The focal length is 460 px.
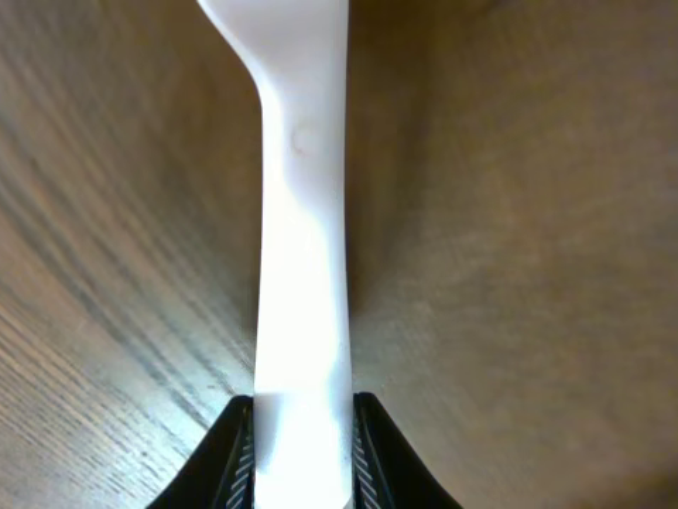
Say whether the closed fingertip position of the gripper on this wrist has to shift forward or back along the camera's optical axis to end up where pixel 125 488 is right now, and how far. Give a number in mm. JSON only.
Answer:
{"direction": "forward", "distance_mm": 24}

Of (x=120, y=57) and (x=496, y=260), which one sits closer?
(x=120, y=57)

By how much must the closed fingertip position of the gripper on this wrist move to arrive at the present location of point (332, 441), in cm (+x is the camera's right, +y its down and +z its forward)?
(0.6, 0.6, 0.2)

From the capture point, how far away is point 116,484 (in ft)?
0.385

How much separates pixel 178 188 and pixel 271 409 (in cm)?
4.8

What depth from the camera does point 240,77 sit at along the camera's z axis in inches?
3.16

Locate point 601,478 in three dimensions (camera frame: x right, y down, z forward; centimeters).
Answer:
(8.1, 7.0, 14.7)

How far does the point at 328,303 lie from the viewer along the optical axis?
9.1 centimetres

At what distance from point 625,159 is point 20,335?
0.135 m

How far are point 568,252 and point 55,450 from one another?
0.133 metres

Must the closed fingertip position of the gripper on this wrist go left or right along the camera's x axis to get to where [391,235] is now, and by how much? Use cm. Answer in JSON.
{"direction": "right", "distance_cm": 1.8}

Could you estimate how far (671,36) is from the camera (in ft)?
0.297

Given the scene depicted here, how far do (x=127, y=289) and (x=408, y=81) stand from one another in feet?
0.230

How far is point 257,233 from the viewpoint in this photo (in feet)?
0.307

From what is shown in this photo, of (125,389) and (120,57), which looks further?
(125,389)

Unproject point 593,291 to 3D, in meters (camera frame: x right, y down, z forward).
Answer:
(0.061, 0.009, 0.114)

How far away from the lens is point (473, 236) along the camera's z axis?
0.102 m

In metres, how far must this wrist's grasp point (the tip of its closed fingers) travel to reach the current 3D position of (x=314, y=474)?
0.013

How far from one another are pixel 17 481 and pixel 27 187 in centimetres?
8.1

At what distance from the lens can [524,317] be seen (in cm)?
11.4

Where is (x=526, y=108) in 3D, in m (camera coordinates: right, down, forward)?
(0.036, -0.029, 0.092)

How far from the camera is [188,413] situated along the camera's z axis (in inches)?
4.36

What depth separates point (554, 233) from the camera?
105mm

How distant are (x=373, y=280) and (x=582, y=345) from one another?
0.198ft
